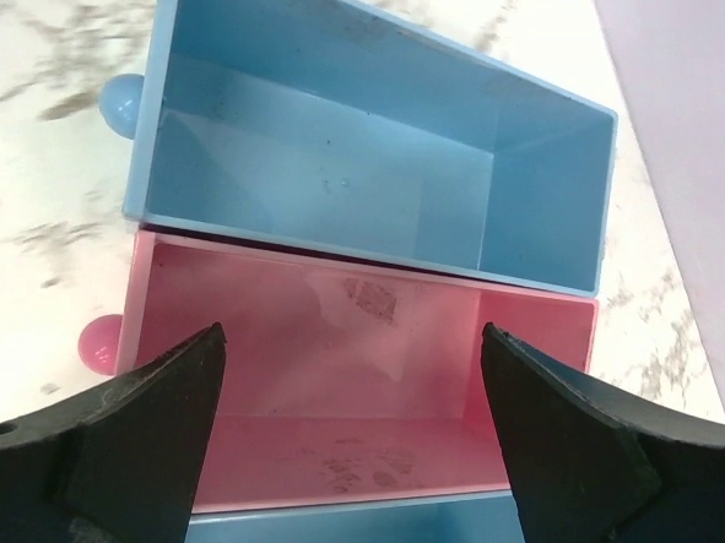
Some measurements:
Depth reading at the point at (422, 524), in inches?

Maybe 9.4 in.

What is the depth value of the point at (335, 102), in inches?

8.1 in, roughly.

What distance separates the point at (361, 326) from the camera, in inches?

I'd say 8.5 in.

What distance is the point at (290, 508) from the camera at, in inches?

That's 5.4 in.

